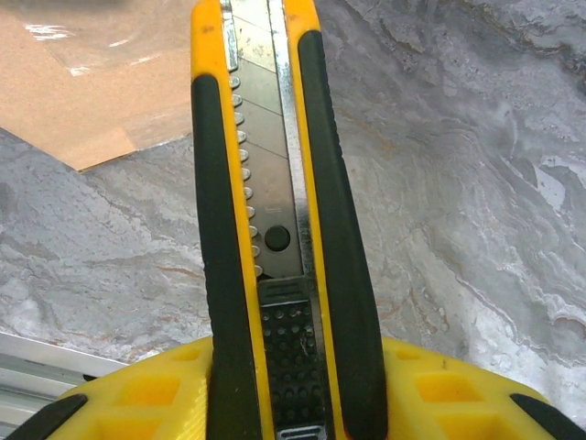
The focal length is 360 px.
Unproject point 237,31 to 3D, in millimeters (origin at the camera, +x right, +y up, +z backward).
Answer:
(-13, 44, -82)

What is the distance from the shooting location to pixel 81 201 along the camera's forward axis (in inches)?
9.01

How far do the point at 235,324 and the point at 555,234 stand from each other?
290 mm

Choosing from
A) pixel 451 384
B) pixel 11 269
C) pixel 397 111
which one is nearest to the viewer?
pixel 451 384

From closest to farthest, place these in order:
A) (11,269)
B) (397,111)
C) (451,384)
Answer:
(451,384) < (11,269) < (397,111)

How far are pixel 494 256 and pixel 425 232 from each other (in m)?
0.057

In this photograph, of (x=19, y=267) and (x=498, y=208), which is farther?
(x=498, y=208)

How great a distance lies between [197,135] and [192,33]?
2.4 cm

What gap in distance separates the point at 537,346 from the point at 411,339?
0.099 meters

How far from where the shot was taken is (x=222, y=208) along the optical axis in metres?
0.076

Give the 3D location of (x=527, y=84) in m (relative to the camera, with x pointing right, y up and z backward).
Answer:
(0.184, 0.107, -0.278)

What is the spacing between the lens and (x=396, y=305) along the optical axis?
0.251 metres

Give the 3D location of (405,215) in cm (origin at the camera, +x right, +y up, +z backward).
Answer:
(8.0, 0.3, -25.7)

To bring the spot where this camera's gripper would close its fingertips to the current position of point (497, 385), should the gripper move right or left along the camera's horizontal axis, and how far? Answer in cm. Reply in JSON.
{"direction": "right", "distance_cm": 4.0}

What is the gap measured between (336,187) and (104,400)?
0.201 ft

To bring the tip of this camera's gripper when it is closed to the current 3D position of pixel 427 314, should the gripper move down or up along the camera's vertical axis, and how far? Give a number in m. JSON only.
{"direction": "down", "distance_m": 0.032}

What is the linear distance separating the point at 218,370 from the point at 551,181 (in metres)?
0.300

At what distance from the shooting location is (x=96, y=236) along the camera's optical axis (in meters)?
0.228

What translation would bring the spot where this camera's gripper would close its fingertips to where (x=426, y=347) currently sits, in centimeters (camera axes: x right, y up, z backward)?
(9.2, -5.5, -15.8)

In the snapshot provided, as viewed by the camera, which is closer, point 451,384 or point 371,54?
point 451,384

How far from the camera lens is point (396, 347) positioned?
3.34 inches

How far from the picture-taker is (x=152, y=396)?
0.070 meters

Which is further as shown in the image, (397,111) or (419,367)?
(397,111)

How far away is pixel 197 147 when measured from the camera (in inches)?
3.09

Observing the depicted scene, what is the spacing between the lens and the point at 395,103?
0.262m

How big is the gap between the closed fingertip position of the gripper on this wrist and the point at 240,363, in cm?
2.4

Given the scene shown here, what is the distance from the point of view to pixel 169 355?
81mm
